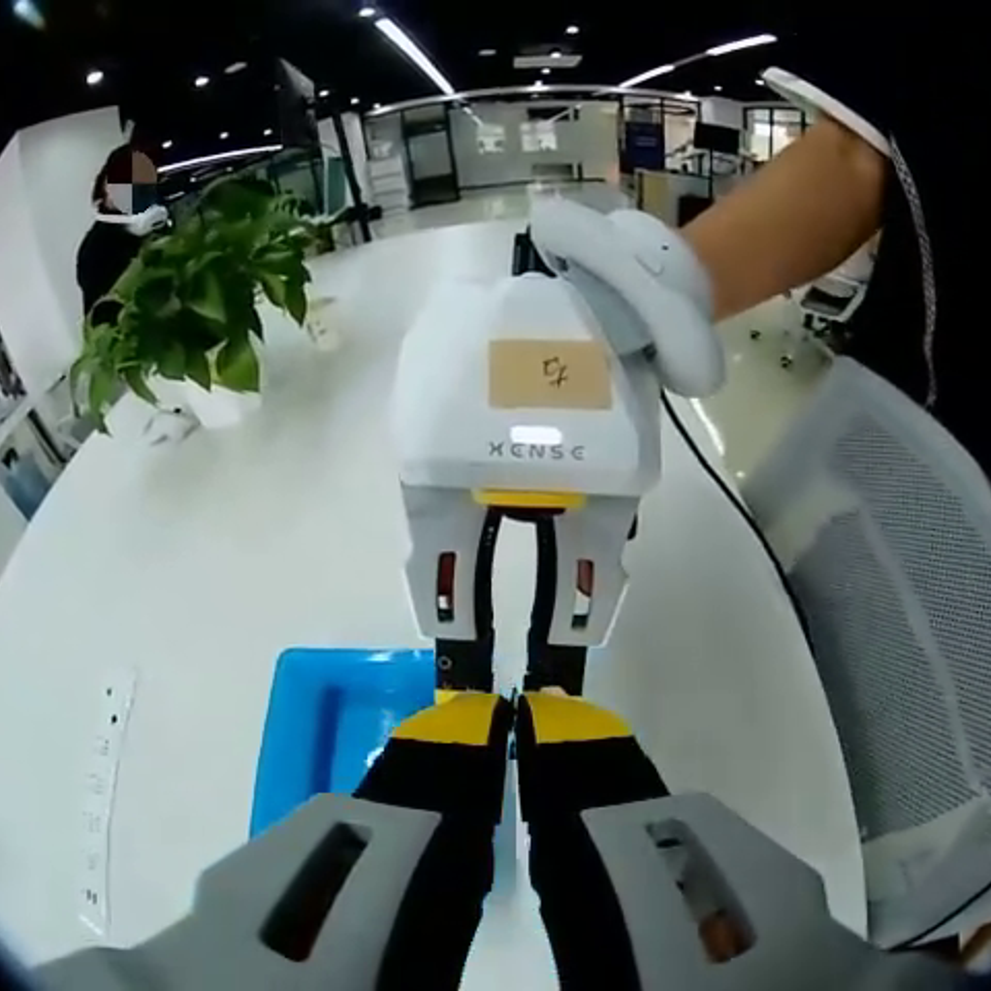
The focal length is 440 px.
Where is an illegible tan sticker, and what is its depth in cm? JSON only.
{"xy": [533, 372], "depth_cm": 8.9}
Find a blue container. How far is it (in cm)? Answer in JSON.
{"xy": [341, 700], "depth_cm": 26.5}
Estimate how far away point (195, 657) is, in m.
0.29
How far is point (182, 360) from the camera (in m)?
0.38
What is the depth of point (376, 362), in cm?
61.2
